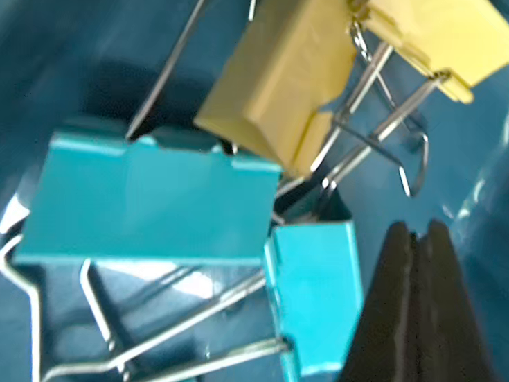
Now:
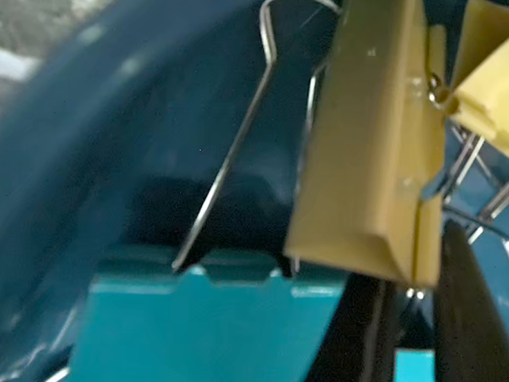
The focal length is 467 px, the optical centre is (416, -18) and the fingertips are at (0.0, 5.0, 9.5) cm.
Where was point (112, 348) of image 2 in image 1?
[69, 195]
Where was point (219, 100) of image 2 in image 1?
out of view
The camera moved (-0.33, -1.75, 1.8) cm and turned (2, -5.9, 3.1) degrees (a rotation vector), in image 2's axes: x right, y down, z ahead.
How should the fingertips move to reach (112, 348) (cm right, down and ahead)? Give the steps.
Same point in image 1: (69, 195)
Lens distortion: small
Without the rotation = (69, 195) rotated by (-2, 5.9, -3.1) degrees = (145, 217)
Shift in y = 217 - 348 = -131 px
Pixels from centre = 217 - (-18) = 235 px
Depth = (focal length · move down - pixels from centre · move ahead) / shift = (467 · (-1.75) - 235 · 1.8) / (-131) = (-817.25 - 423) / (-131) = -1240.25 / (-131) = 9.5 cm
Right of the camera ≈ -6.2 cm
Down from the camera ≈ 7.0 cm
From the fingertips = (right, down, depth) - fingertips = (-6.2, 7.0, 9.5) - (0.0, 5.0, 9.5) = (-6.2, 2.0, 0.0) cm
Between the fingers? no
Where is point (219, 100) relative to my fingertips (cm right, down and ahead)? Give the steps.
Same point in image 1: out of view, so can't triangulate
Depth ≈ 9.4 cm
Right of the camera ≈ -4.0 cm
Down from the camera ≈ 2.2 cm
From the fingertips = (right, down, depth) - fingertips = (-4.0, 2.2, 9.4) - (0.0, 5.0, 9.5) = (-4.0, -2.8, -0.1) cm
Between the fingers? no
